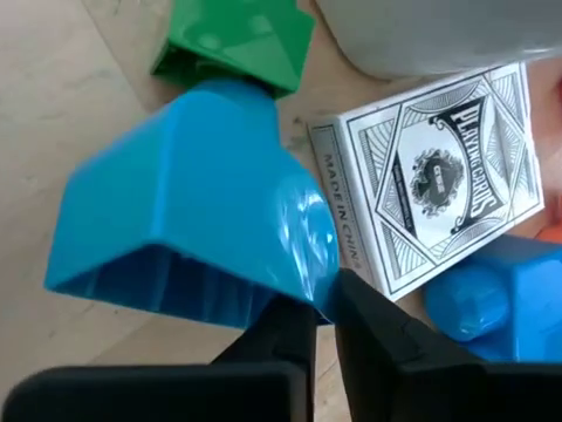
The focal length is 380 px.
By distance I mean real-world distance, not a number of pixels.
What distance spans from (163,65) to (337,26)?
2.29 inches

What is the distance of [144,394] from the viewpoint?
35 mm

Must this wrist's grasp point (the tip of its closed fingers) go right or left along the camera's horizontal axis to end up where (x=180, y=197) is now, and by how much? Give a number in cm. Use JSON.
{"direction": "left", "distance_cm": 2.6}

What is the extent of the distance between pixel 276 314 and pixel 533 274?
114 millimetres

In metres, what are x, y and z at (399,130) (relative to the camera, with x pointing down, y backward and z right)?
(-0.025, -0.119, 0.037)

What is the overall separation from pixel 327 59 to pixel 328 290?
0.077 m

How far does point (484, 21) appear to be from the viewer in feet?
0.278

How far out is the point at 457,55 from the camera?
0.329 feet

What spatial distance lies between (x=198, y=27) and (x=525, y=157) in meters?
0.134

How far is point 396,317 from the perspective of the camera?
2.88 inches

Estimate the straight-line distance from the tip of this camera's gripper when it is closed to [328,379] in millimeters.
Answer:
56

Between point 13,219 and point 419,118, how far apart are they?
0.119 meters

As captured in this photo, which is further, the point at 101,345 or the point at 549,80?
the point at 549,80

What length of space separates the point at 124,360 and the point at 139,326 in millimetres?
11

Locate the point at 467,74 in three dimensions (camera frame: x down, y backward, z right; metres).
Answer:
(-0.047, -0.129, 0.064)

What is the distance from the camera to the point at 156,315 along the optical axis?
0.370ft

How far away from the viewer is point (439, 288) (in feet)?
0.471

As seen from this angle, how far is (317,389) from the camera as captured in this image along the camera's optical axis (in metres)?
0.141

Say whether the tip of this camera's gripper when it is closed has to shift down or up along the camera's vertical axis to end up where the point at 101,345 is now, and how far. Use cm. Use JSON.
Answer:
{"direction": "down", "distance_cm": 1.8}

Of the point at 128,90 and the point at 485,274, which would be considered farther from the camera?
the point at 485,274

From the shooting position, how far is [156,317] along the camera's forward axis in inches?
4.44

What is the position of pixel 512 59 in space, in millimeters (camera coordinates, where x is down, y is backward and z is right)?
(-38, -94, 58)

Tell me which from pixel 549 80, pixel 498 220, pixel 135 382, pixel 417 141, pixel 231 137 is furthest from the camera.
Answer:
pixel 549 80

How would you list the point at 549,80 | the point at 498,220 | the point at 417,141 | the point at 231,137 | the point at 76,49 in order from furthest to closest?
the point at 549,80
the point at 498,220
the point at 417,141
the point at 76,49
the point at 231,137

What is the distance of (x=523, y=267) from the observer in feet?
0.451

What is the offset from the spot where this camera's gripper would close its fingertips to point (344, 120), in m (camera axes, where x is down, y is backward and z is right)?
(-0.047, -0.002, 0.008)
